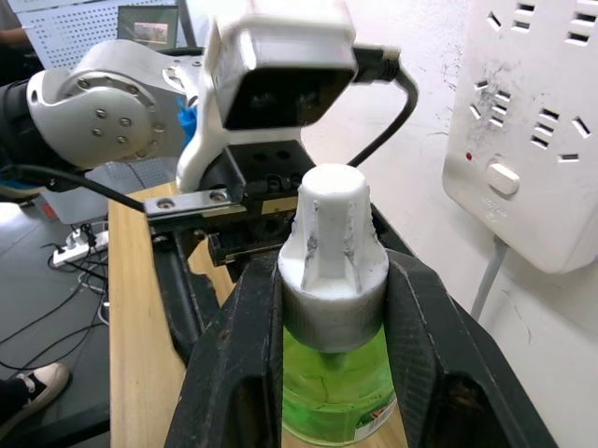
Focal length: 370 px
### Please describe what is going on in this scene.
Two black gripper jaws are on either side of a green bottle with a white top, which stands on a wooden surface. Behind it is a white and black robot arm with cables, and a white power strip is fixed to the wall on the right. Cables and part of someone's shoe can be seen on the floor at the lower left.

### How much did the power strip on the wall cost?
The photo can't show that.

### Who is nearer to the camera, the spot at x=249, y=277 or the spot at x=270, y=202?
the spot at x=249, y=277

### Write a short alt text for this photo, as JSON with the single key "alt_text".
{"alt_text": "Black gripper jaws around a green bottle with a white top, with a robot arm and a wall-mounted power strip nearby"}

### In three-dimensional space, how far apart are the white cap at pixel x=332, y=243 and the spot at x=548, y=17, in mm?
approximately 154 millimetres

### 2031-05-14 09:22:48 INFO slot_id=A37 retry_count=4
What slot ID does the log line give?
A37

